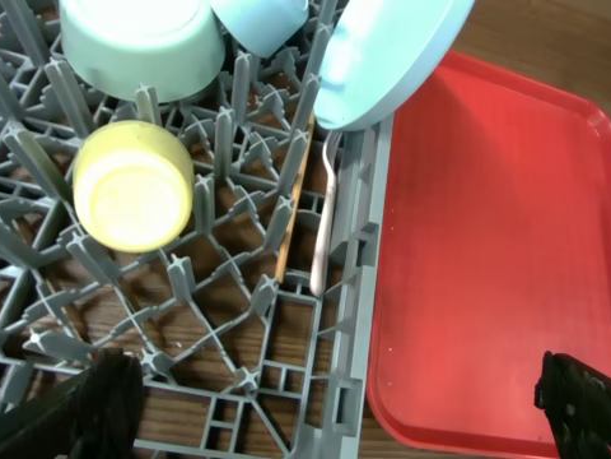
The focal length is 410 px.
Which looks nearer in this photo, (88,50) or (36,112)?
(88,50)

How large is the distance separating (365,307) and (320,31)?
0.718ft

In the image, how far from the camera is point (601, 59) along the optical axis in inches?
21.37

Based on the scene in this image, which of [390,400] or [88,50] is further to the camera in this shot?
[390,400]

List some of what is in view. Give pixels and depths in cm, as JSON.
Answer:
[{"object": "white fork", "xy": [325, 217], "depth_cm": 33.8}, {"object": "chopstick", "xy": [289, 217], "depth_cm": 27.0}]

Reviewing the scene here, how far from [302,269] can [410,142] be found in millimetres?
180

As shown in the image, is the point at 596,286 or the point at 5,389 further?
the point at 596,286

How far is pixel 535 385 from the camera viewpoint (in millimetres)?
346

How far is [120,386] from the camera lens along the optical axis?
0.297 ft

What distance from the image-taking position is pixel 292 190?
0.35 metres

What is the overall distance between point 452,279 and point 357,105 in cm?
17.9

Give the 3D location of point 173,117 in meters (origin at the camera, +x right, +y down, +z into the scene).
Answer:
(-0.109, -0.093, 0.355)

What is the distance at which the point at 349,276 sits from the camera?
27.4 cm

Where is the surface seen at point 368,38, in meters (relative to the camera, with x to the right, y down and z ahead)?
(0.054, -0.160, 0.344)

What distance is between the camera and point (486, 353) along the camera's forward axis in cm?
34.9

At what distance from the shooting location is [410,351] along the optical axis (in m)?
0.34

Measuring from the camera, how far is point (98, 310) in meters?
0.30

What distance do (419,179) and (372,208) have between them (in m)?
0.16
